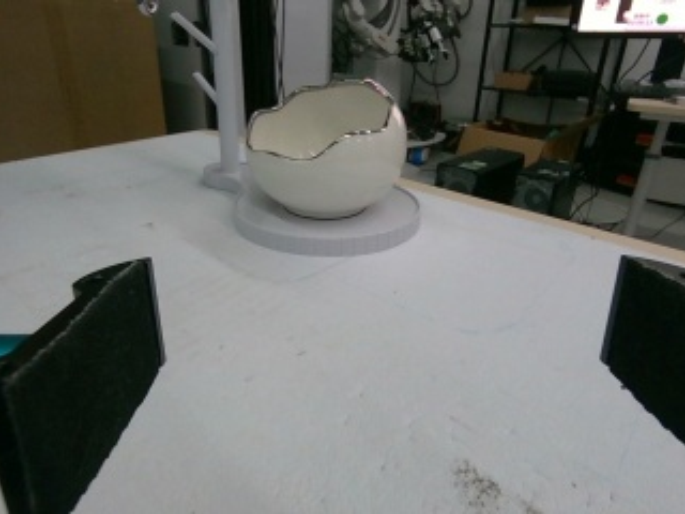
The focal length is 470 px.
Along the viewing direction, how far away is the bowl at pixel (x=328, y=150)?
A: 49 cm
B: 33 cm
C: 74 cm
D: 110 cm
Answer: B: 33 cm
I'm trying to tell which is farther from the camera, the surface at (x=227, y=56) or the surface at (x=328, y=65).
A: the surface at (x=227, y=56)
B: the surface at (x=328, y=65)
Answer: B: the surface at (x=328, y=65)
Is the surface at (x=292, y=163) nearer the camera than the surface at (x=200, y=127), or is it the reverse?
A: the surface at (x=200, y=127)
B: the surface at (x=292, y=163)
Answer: B: the surface at (x=292, y=163)
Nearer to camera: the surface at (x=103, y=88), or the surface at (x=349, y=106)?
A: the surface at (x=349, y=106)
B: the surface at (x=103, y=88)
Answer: A: the surface at (x=349, y=106)
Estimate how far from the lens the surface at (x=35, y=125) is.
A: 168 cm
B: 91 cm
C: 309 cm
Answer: A: 168 cm
